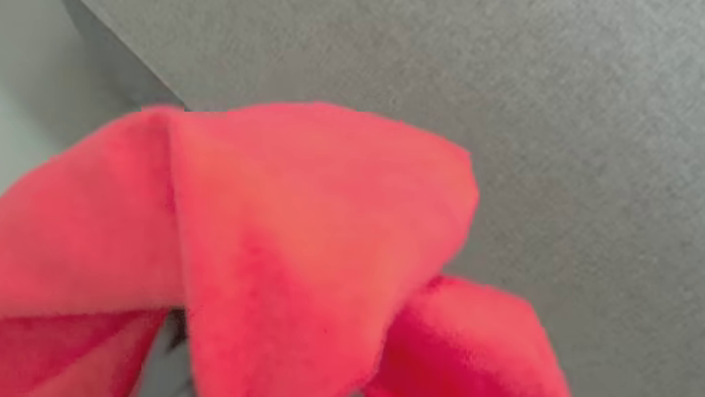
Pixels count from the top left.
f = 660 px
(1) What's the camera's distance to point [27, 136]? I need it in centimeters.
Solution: 44.2 centimeters.
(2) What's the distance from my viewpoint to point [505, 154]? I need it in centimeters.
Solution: 30.3 centimeters.
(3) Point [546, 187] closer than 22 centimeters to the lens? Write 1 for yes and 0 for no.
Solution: 0
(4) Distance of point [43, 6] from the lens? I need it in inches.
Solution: Around 20.1 inches.
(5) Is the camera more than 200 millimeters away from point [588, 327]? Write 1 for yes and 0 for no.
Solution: 1
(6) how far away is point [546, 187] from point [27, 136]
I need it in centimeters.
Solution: About 34.8 centimeters apart.
